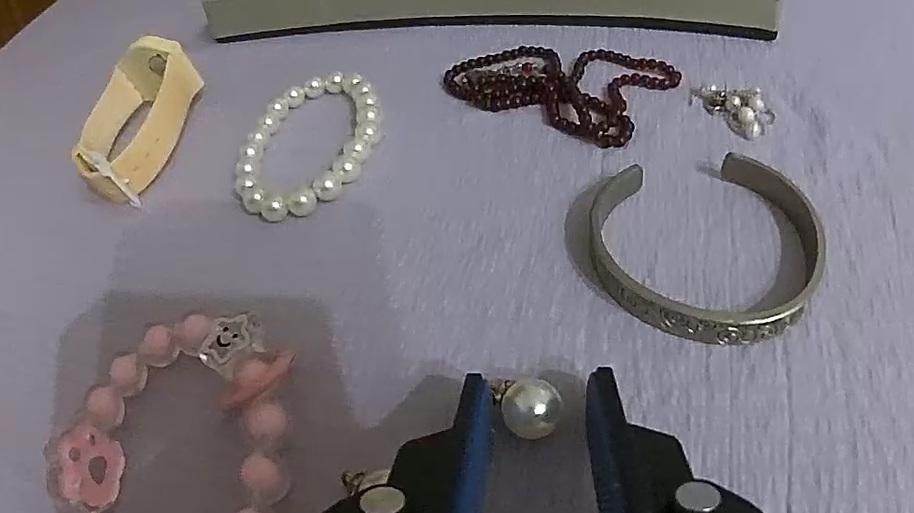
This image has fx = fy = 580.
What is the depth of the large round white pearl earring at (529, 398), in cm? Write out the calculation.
Physical span ~ 1.4 cm
Edge pixels: (524, 376), (538, 438)
Span in pixels = sqrt((538 - 524)**2 + (438 - 376)**2) = 64 px
Distance from the camera = focal length * physical span / span in pixels = 580 * 1.4 / 64 = 12.7 cm
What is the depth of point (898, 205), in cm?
16.6
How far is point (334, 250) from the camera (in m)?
0.164
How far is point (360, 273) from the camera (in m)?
0.158
